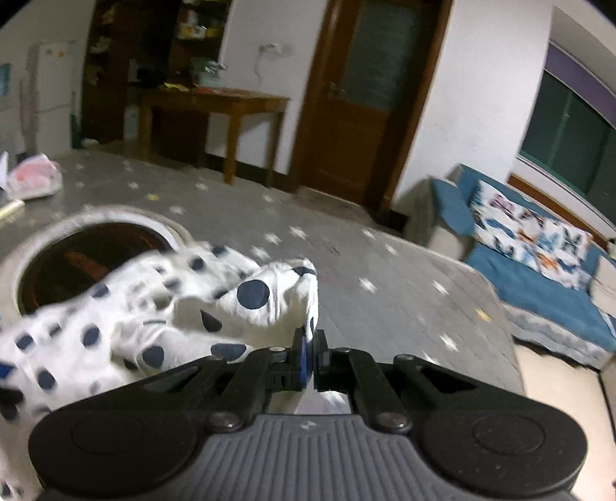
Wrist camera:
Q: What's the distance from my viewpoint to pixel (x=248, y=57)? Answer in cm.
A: Approx. 176.2 cm.
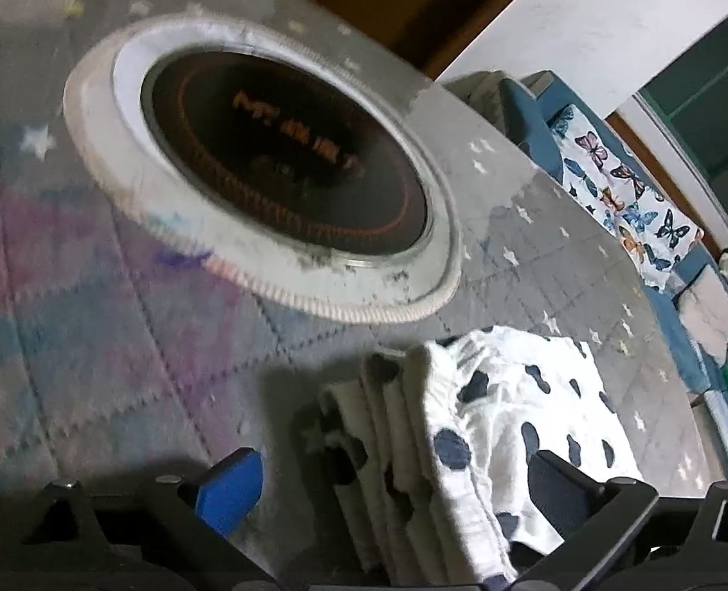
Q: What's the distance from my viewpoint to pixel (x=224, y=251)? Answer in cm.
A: Approx. 22.0 cm.
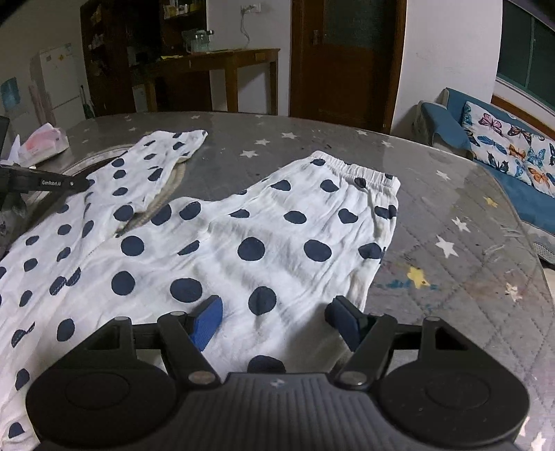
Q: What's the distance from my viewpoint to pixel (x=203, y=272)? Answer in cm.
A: Approx. 18.7 cm.
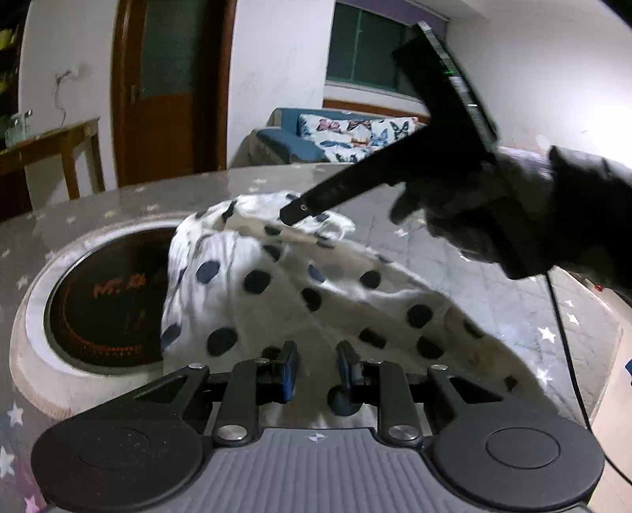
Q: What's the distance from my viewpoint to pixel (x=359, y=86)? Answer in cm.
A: Approx. 252.7 cm.
